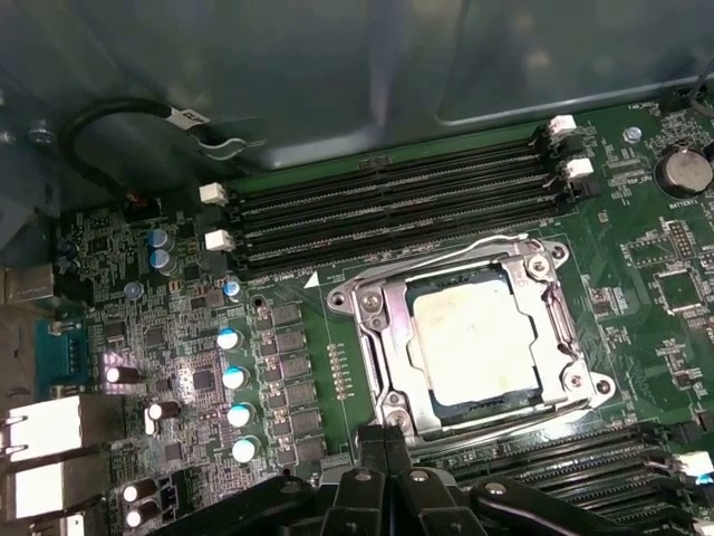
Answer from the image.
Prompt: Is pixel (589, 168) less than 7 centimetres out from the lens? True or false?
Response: false

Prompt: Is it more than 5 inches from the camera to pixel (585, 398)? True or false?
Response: true

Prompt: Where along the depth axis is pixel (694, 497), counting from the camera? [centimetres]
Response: 14.9 centimetres

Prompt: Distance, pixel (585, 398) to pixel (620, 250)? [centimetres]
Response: 6.6 centimetres

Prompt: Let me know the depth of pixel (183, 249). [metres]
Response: 0.187 metres

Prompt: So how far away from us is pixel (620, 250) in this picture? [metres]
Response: 0.186 metres

